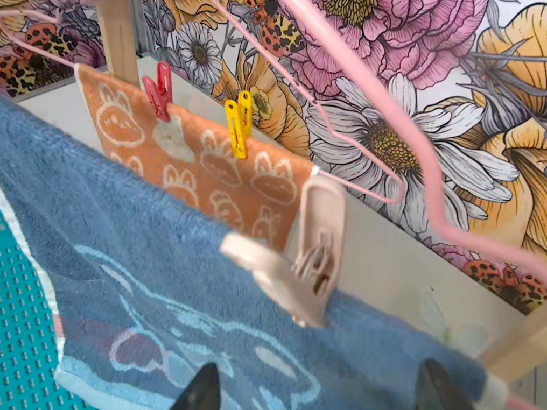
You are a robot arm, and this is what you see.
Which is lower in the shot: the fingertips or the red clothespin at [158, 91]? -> The fingertips
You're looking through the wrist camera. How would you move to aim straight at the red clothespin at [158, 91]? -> Left 0.149 metres and up 0.001 metres
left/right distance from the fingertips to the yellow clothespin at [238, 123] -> Left 0.073 metres
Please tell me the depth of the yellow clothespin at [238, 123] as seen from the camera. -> About 0.316 metres
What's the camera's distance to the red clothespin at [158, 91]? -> About 0.326 metres
